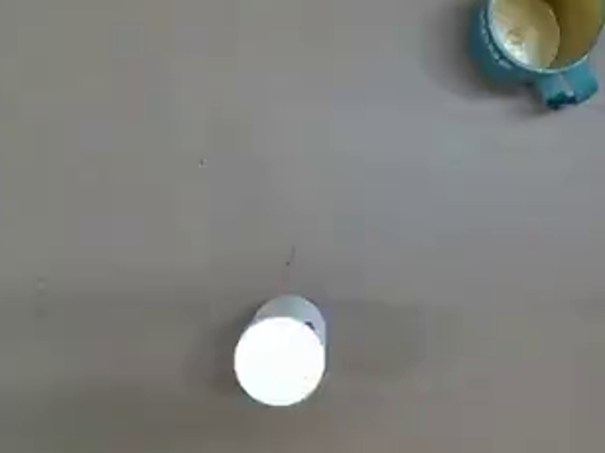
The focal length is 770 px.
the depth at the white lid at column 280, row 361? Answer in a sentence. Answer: The distance from the camera to the white lid at column 280, row 361 comes out to 492 mm.
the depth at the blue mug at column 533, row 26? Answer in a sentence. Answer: The distance from the camera to the blue mug at column 533, row 26 comes out to 573 mm.
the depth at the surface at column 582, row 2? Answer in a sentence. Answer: The distance from the camera to the surface at column 582, row 2 comes out to 518 mm.
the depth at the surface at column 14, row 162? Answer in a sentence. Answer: The distance from the camera to the surface at column 14, row 162 comes out to 605 mm.
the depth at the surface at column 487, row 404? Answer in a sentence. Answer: The distance from the camera to the surface at column 487, row 404 comes out to 594 mm.
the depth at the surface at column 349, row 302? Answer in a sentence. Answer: The distance from the camera to the surface at column 349, row 302 comes out to 597 mm.
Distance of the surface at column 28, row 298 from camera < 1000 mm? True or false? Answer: true
